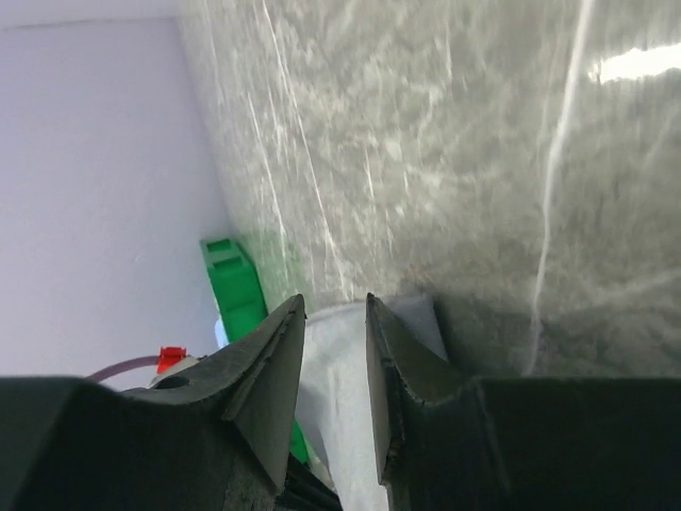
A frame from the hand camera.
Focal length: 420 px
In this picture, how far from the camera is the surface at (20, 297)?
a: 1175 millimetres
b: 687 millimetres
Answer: b
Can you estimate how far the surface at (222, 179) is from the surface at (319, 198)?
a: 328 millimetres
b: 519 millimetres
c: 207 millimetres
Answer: b
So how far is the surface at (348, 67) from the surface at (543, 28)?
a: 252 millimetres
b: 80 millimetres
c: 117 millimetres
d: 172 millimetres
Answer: b
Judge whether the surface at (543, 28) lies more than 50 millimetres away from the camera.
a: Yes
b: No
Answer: a
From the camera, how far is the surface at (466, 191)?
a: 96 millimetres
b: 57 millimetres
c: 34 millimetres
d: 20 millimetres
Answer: a
